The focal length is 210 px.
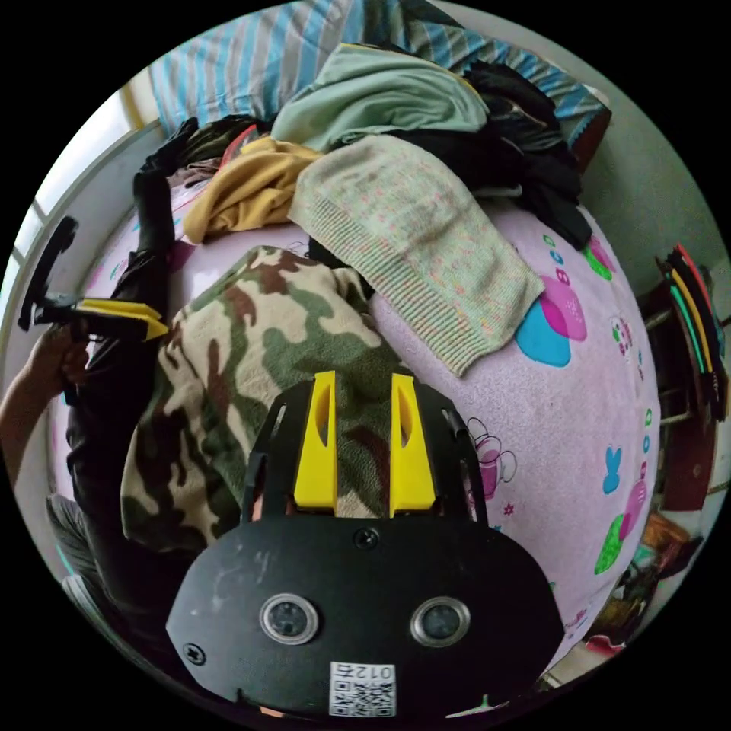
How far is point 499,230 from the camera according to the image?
0.427m

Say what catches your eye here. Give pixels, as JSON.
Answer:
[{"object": "mint garment", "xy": [381, 91]}, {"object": "pink printed bed sheet", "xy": [579, 411]}, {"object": "cream knit sweater", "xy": [411, 244]}, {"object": "camouflage sweatshirt", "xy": [251, 350]}]

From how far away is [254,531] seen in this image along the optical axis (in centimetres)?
4.3
